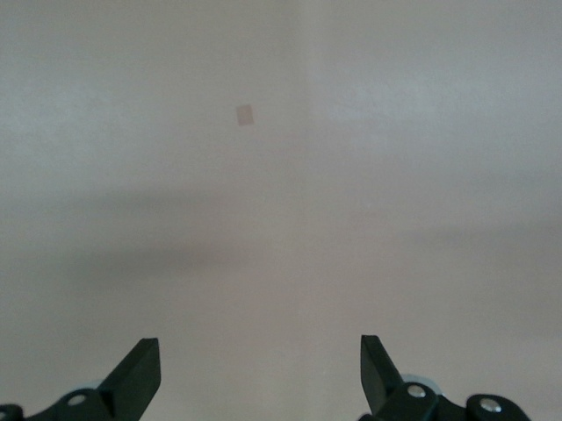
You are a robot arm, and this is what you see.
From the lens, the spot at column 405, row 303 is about 0.602 m away.
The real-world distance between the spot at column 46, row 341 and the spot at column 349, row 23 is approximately 0.730 m.
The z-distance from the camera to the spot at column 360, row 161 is 0.545 m.
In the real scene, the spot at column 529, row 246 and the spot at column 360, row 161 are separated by 0.337 m, point to point.
